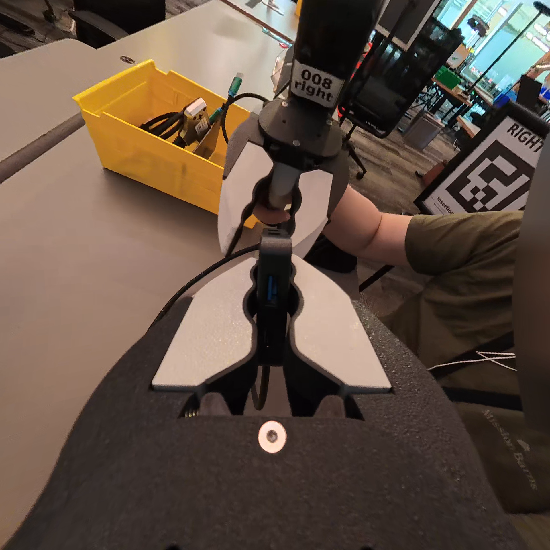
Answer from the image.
What is the distance between the point at (23, 409) and the point at (361, 139), measured point to point (millimetres)? Number only. 3601
What is the distance between the point at (304, 176) and the point at (392, 78), measured point to point (millimetres)? Number only. 2085
What is the distance between the point at (266, 40) and the point at (81, 386), measured point to point (millimetres)? Number only. 1670
The point at (81, 386) — depth (millimetres)? Number only. 234
Distance of the point at (194, 455) from the lens (millimetres)? Number only. 46
Which would the camera see as farther away: the point at (266, 40) or the point at (392, 78)? point at (392, 78)
Is the separation between the point at (304, 176) and the camera under 90 mm? No
